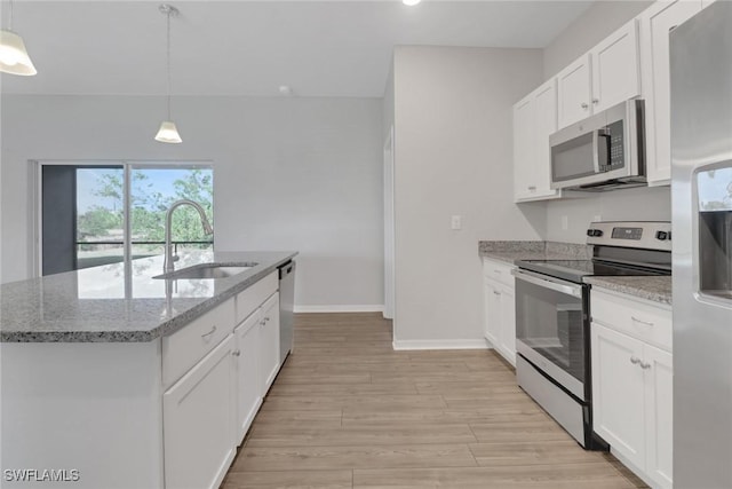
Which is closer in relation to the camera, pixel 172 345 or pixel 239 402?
pixel 172 345

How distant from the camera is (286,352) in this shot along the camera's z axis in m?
2.94

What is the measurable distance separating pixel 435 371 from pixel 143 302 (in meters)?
2.18

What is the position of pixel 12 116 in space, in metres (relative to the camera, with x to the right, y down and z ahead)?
(-4.67, -1.69, 4.78)

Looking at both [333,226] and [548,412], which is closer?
[548,412]

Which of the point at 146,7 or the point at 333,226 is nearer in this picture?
the point at 146,7

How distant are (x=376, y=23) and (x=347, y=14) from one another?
268mm

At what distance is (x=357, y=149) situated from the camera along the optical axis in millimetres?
4957

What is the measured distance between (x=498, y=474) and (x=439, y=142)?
2.56 m

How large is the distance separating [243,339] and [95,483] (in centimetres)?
83

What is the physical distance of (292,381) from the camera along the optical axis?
103 inches

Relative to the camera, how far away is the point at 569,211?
2.97 metres

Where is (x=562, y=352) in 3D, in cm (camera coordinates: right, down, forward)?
(107, 59, 198)

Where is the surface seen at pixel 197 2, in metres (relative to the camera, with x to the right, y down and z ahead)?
(-1.31, -1.87, 2.81)

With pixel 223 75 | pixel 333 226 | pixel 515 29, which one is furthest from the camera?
pixel 333 226

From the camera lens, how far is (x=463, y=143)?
329 cm

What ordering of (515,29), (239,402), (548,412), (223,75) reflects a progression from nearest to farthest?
(239,402), (548,412), (515,29), (223,75)

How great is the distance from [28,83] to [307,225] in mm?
3774

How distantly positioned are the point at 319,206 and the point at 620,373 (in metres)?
3.99

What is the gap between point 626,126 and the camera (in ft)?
6.25

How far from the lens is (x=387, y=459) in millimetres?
1728

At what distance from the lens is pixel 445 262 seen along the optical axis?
130 inches

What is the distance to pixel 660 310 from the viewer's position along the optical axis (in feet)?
4.42
